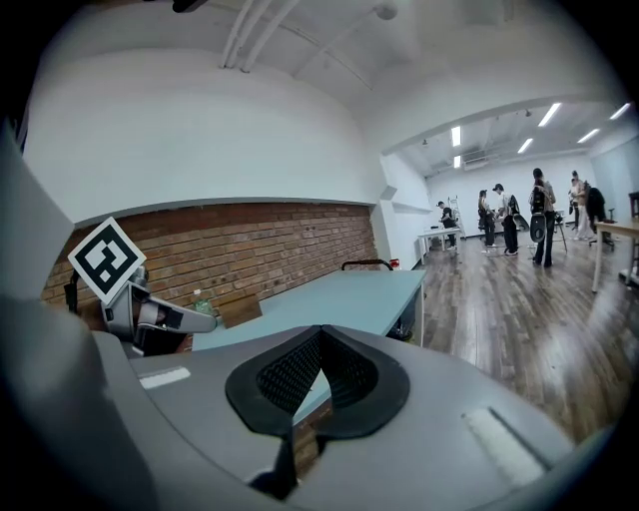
Seen from the camera, the spot at (210, 168) lies at a depth of 0.7 metres.
Measured point to point, the spot at (414, 251) and the spot at (407, 308) are 2.3 metres apart.
Looking at the spot at (414, 251) and the spot at (336, 262), the camera sits closer to the spot at (336, 262).
The distance between the lens and the spot at (309, 186) is 1.1 metres.
The camera is separated from the spot at (317, 272) by 1.3 metres.
The depth of the spot at (407, 308) is 1.3 metres.
The distance from the camera to the spot at (297, 280) is 1.1 metres.
